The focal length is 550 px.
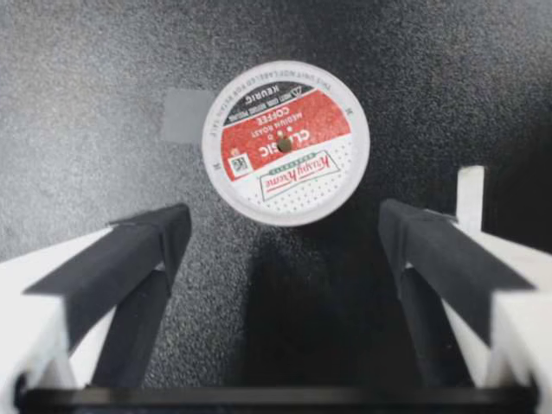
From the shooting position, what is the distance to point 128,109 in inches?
8.31

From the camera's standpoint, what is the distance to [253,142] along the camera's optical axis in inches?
6.63

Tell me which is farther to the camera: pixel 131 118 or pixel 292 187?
pixel 131 118

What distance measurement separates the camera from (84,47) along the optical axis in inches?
8.44

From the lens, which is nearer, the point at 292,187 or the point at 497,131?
the point at 292,187

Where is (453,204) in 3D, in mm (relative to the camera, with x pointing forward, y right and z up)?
(202, 65, 1)

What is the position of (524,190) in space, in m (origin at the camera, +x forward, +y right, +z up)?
(0.202, 0.091, 0.006)

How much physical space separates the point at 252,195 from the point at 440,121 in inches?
3.34

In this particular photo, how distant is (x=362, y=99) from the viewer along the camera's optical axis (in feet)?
0.684

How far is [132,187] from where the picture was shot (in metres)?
0.208

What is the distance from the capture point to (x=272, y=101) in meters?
0.169

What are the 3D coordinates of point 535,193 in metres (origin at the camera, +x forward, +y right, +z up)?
(0.202, 0.095, 0.005)

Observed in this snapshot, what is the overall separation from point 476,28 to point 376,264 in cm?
9.7

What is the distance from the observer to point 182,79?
0.695 feet

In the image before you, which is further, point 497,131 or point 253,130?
point 497,131

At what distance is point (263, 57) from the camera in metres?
0.211

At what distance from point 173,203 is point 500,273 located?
149 mm

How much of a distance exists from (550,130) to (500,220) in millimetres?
39

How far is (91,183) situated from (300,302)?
0.297 ft

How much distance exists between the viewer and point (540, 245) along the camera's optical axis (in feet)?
0.654

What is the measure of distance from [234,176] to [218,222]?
0.043m
